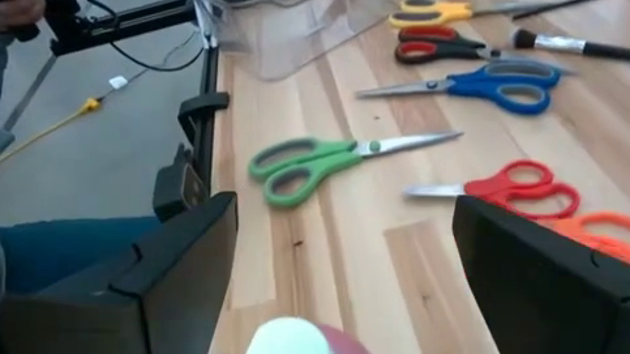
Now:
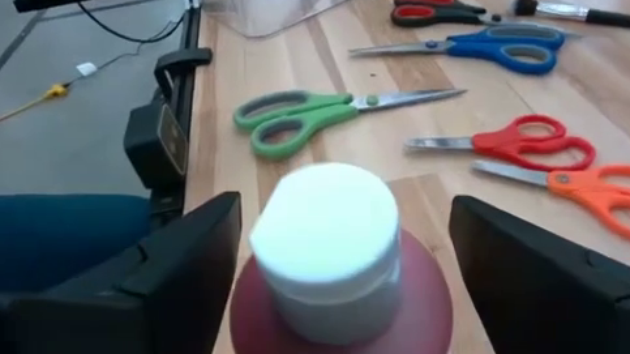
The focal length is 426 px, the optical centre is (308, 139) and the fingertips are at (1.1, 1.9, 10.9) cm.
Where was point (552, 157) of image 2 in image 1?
[539, 203]
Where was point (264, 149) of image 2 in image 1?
[275, 199]
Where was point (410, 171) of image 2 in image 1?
[406, 219]
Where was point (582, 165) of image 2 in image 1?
[566, 212]
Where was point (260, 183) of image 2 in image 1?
[273, 233]
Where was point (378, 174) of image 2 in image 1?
[377, 222]
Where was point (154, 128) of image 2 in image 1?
[178, 189]
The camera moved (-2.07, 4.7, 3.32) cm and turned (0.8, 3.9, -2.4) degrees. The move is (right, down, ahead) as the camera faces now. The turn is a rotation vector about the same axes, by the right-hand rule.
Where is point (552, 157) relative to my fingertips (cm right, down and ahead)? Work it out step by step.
Match in image 1: (539, 203)
Lens distortion: small
With the camera's turn undone = (539, 203) rotated by (-0.8, -3.9, 2.4) degrees = (500, 216)
Disparity in y = 216 - 157 = 59 px
Pixels from centre = 216 - 139 = 77 px
Depth = (focal length · move down - pixels from centre · move ahead) / disparity = (426 · 4.7 - 77 · 3.32) / 59 = (2002.2 - 255.64) / 59 = 1746.56 / 59 = 29.6 cm
Right of the camera ≈ 17.2 cm
Down from the camera ≈ 1.2 cm
From the fingertips = (right, down, depth) - fingertips = (17.2, 1.2, 29.6) - (1.1, 1.9, 10.9) = (16.1, -0.7, 18.7) cm
Between the fingers? no
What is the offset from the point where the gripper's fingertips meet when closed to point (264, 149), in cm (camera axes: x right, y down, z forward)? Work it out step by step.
Match in image 1: (275, 199)
Lens distortion: small
With the camera's turn undone = (275, 199) rotated by (-0.8, -3.9, 2.4) degrees = (243, 204)
Disparity in y = 204 - 149 = 55 px
Pixels from centre = 204 - 139 = 65 px
Depth = (focal length · move down - pixels from centre · move ahead) / disparity = (426 · 4.7 - 65 · 3.32) / 55 = (2002.2 - 215.8) / 55 = 1786.4 / 55 = 32.5 cm
Right of the camera = (x - centre x) · depth / focal length = (264 - 308) · 32.5 / 426 = -3.4 cm
Down from the camera = (y - centre y) · depth / focal length = (149 - 139) · 32.5 / 426 = 0.8 cm
From the fingertips = (right, down, depth) - fingertips = (-3.4, 0.8, 32.5) - (1.1, 1.9, 10.9) = (-4.5, -1.1, 21.6) cm
Between the fingers? no
